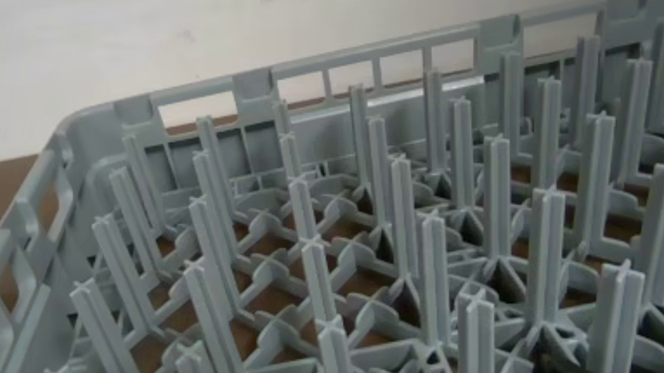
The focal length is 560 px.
> Could you estimate how much farther pixel [486, 9] is from the camera than pixel [129, 229] in meters? No need to be exact. Digits only.
0.22
> Could you estimate how much farther pixel [644, 37] is from the camera than pixel [468, 224] in meters? No need to be exact. Digits only.
0.08
> Could you estimate how much farther pixel [144, 261] is from the camera than pixel [198, 268] in meters? No need to be exact. Digits only.
0.12
